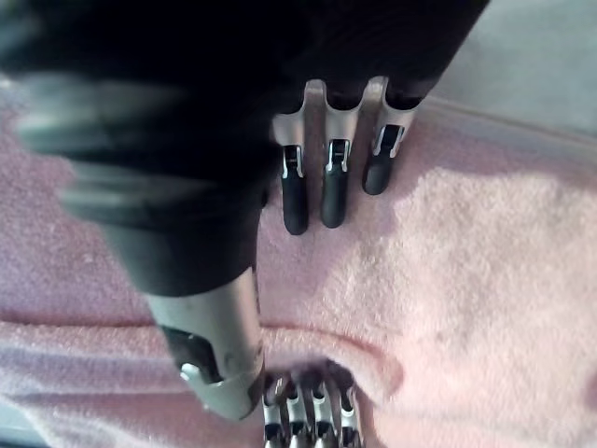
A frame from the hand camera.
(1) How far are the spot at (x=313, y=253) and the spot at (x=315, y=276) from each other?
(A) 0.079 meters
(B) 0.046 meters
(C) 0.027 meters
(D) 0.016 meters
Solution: D
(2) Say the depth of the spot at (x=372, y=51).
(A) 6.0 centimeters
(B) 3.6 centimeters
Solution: A
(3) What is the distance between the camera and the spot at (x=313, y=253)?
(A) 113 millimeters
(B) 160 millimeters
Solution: B
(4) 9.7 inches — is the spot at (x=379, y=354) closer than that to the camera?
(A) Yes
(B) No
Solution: A
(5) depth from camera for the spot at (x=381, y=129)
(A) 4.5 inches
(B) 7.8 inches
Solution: A
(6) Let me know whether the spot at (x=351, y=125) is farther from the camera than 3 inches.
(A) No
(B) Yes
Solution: B
